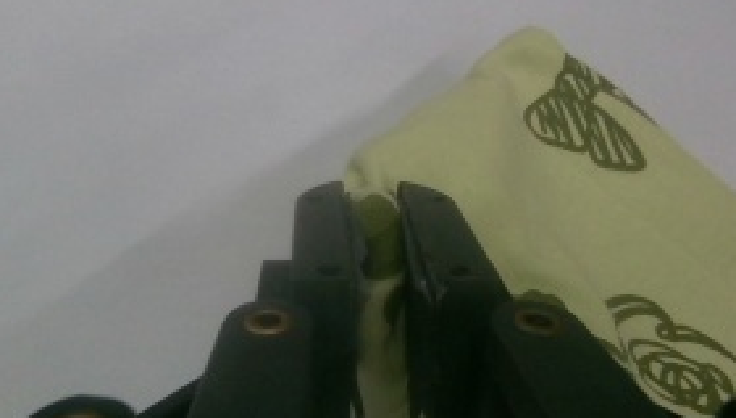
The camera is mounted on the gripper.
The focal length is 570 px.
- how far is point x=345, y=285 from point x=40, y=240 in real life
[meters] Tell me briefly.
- The estimated distance from point x=345, y=285 to point x=40, y=240 is 0.080 meters.
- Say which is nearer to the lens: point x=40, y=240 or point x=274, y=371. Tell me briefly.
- For point x=40, y=240 versus point x=274, y=371, closer to the camera is point x=274, y=371.
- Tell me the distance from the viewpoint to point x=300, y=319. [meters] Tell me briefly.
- Point x=300, y=319 sits 0.070 meters from the camera.
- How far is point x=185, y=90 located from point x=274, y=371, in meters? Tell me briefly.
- Point x=185, y=90 and point x=274, y=371 sit about 0.110 meters from each other.
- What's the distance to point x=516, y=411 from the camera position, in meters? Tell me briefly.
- Point x=516, y=411 is at a depth of 0.063 meters.
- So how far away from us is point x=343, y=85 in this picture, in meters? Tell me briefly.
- The camera is separated from point x=343, y=85 by 0.169 meters.
